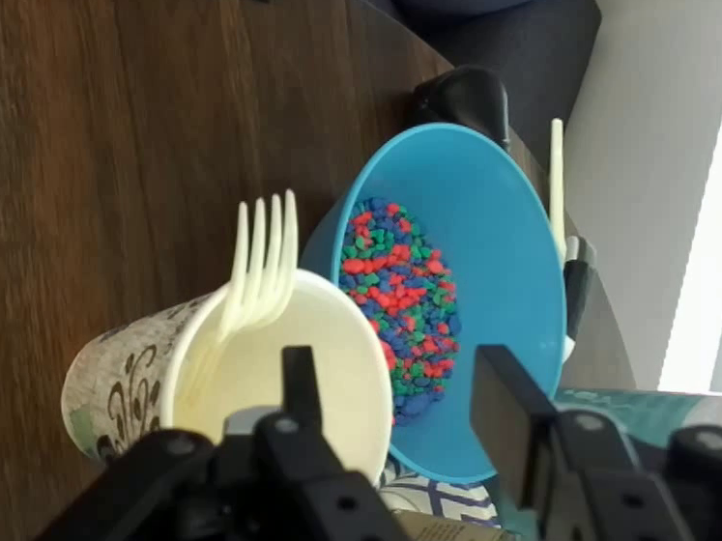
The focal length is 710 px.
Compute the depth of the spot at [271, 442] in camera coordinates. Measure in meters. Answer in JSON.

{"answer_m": 0.118}

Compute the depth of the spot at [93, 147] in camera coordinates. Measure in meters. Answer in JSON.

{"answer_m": 0.291}

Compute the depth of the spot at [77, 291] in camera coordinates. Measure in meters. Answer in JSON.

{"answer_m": 0.280}

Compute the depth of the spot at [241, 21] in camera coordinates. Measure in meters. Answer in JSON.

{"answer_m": 0.353}

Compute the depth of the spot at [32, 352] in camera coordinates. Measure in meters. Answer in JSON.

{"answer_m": 0.264}

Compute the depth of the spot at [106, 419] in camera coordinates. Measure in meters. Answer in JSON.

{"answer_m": 0.216}

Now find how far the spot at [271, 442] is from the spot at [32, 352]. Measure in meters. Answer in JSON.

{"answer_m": 0.186}

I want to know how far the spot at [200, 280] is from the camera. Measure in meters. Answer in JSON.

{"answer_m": 0.322}

